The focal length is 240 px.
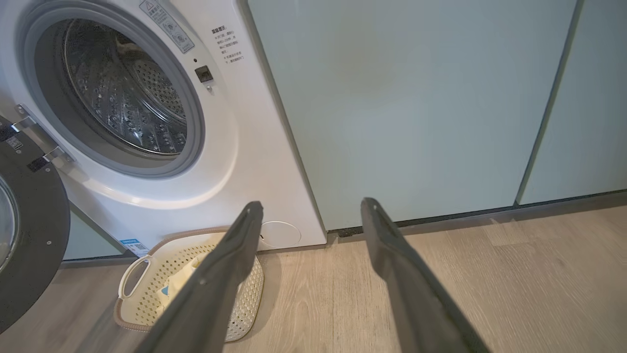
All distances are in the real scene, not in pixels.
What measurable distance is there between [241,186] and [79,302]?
2.471 feet

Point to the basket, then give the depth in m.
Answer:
(132, 275), 0.542 m

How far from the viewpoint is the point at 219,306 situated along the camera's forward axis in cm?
6.6

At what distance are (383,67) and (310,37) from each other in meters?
0.110

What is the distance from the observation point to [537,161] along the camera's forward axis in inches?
16.63

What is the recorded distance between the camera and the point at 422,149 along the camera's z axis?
1.368 ft

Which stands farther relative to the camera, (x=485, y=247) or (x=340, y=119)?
(x=485, y=247)

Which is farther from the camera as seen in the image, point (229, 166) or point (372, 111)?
point (229, 166)

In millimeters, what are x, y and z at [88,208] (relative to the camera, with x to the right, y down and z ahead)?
(-556, 79, 571)

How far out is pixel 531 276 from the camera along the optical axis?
454 millimetres

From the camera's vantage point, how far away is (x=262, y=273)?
577 mm

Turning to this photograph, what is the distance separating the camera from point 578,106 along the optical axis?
355mm

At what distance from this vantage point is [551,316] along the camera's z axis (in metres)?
0.395

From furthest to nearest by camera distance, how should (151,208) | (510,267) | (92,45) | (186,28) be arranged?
(151,208)
(510,267)
(92,45)
(186,28)

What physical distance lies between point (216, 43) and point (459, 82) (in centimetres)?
35.0

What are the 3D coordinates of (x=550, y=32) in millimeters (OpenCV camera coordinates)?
(314, -192, 295)

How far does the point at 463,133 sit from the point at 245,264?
0.428 m

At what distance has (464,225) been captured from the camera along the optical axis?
0.579m
